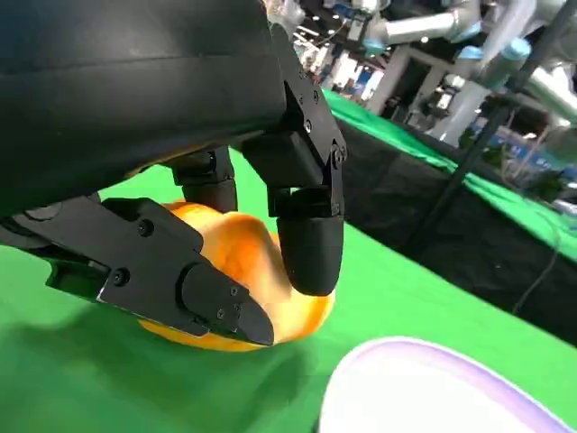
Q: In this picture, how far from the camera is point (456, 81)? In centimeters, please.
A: 128.7 centimeters.
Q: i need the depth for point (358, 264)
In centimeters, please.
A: 36.1 centimeters.
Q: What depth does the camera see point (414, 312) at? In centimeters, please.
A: 31.8 centimeters.
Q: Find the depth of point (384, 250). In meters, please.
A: 0.433 meters.
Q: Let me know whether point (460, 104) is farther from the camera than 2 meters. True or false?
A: False.
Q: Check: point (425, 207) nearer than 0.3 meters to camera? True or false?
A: False.
